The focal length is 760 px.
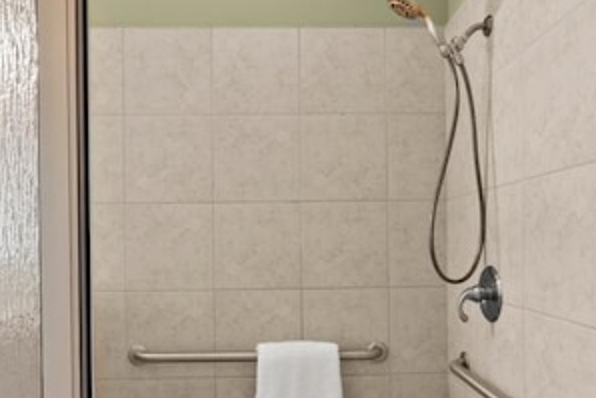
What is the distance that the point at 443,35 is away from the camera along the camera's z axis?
231 cm

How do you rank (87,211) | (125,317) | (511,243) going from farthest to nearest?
(125,317)
(511,243)
(87,211)

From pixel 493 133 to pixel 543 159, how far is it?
0.35m

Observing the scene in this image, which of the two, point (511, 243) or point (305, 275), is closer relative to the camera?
point (511, 243)

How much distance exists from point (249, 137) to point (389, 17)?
21.5 inches

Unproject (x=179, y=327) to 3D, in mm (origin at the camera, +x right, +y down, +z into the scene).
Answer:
(-354, 382, 2260)

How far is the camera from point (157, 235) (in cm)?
227

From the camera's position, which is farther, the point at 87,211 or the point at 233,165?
the point at 233,165

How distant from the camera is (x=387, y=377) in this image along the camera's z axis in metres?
2.26

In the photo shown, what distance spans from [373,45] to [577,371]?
1285mm

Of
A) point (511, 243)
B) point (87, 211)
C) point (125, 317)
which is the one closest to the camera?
point (87, 211)

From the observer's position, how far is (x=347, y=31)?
2.30 meters

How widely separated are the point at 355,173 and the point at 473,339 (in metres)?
0.61

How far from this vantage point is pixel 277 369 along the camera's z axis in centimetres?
218

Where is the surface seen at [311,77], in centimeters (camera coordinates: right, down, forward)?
(4, -36, 230)

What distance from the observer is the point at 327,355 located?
2.18 metres

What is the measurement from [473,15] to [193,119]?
852 mm

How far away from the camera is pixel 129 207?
227cm

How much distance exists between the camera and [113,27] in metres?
2.30

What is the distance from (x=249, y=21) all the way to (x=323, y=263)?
76cm

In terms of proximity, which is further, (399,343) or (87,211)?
(399,343)

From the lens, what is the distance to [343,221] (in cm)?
228

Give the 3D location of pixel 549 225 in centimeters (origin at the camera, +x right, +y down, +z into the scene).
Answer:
(47, 5, 144)
